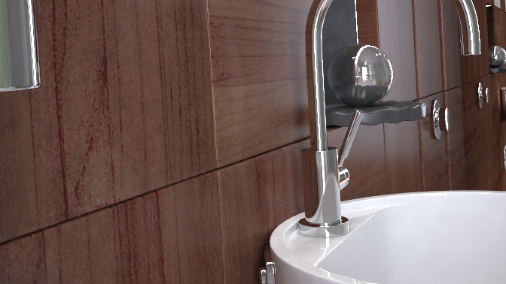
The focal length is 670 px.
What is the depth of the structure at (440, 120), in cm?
163.8
